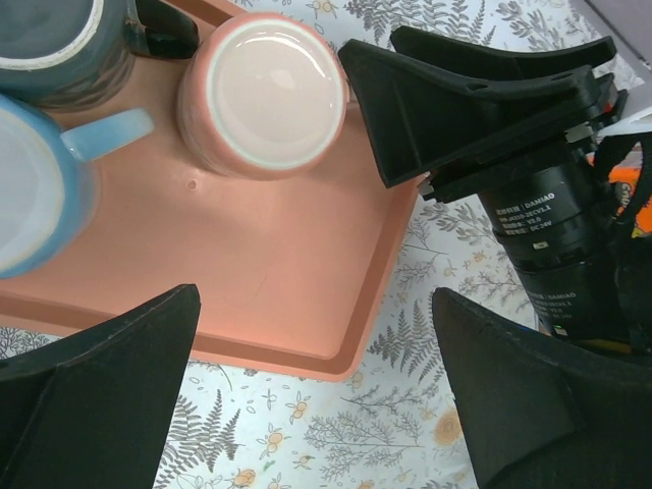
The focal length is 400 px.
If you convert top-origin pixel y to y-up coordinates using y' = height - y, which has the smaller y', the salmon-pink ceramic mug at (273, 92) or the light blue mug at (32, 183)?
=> The light blue mug.
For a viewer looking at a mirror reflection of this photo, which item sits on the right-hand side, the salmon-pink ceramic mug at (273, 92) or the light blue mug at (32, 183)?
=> The light blue mug.
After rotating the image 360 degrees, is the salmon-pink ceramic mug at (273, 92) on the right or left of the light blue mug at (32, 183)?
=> Right.
